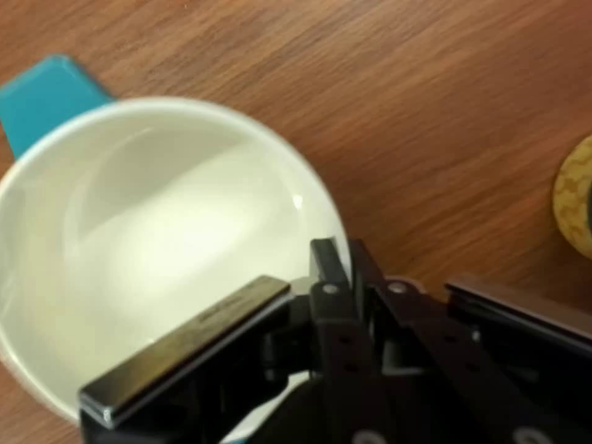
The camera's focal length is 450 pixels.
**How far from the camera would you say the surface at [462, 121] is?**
216 mm.

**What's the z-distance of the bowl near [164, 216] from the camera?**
199 mm.

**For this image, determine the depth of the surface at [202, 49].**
218 mm.

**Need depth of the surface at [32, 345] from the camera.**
172 mm.

